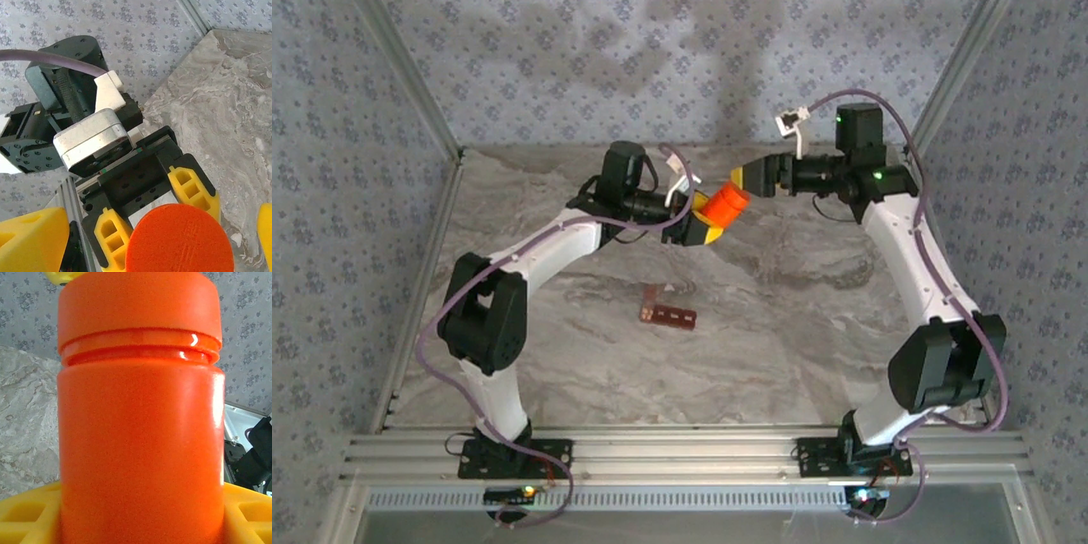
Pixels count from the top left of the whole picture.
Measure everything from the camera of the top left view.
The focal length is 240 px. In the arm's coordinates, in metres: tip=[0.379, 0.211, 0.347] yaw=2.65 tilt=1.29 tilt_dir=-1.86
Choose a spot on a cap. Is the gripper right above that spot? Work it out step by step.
Cap: at (180, 238)
Spot straight below the gripper: (193, 234)
Gap right in the picture ≈ -0.005 m
Gap up in the picture ≈ -0.001 m
Picture right, in the arm's axes = (cos(yaw), sin(yaw)) = (cos(2.65), sin(2.65)) = (-0.882, 0.472)
Picture up, in the arm's axes = (-sin(yaw), cos(yaw)) = (-0.472, -0.882)
Move = gap right × picture right + gap up × picture up = -0.005 × (-0.882, 0.472) + (-0.001) × (-0.472, -0.882) = (0.005, -0.001) m
Goal = tip + move = (0.379, 0.211) + (0.005, -0.001) = (0.384, 0.210) m
Distance to move = √(0.005² + (-0.001)²) = 0.005 m
Lined up (within 0.02 m)? 0.005 < 0.02, so yes
